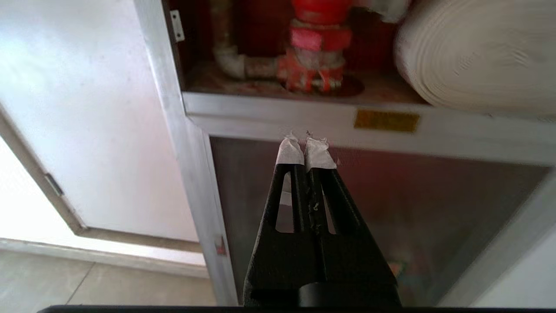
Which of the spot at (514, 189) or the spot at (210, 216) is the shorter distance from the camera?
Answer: Should be the spot at (514, 189).
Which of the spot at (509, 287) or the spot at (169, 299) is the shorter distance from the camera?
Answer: Should be the spot at (509, 287).
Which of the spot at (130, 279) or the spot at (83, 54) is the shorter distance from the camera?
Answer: Should be the spot at (83, 54).
